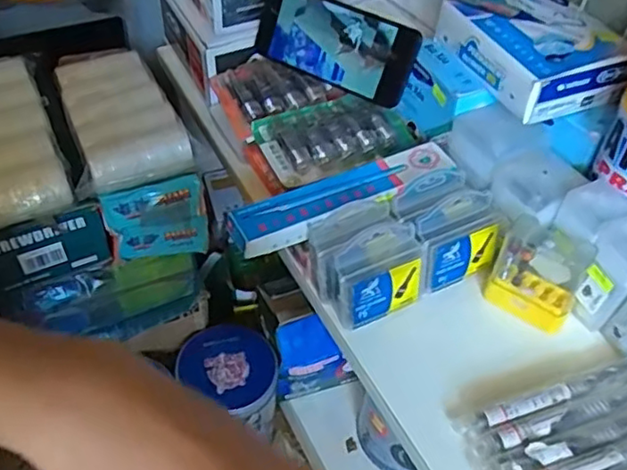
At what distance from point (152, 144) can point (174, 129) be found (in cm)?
2.5

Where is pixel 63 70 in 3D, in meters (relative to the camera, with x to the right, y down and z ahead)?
(-0.270, -0.177, 0.642)

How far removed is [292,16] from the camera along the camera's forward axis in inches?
23.67

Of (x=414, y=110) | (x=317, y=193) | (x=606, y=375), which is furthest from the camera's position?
(x=414, y=110)

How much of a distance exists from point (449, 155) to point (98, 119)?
325 millimetres

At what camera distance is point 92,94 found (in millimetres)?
601

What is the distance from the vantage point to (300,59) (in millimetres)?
614

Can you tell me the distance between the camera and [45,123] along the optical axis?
549mm

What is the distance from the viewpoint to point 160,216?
1.843 ft

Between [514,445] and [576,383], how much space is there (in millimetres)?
71

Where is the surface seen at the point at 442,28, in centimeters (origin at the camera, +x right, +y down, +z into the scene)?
(11.6, -18.6, 56.4)

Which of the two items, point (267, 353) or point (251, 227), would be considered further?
point (267, 353)

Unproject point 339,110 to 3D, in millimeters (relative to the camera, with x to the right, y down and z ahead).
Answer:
(24, -122, 603)

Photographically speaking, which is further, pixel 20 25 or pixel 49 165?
pixel 20 25

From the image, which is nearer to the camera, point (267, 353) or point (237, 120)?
point (237, 120)

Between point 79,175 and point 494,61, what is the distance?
356 millimetres

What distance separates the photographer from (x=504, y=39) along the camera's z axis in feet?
1.70

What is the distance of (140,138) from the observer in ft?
1.76

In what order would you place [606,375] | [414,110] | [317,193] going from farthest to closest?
1. [414,110]
2. [317,193]
3. [606,375]

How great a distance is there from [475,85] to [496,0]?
0.268ft

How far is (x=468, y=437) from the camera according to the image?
43.5cm

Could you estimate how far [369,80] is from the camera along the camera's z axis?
592 millimetres

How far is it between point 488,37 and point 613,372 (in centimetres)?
27.8
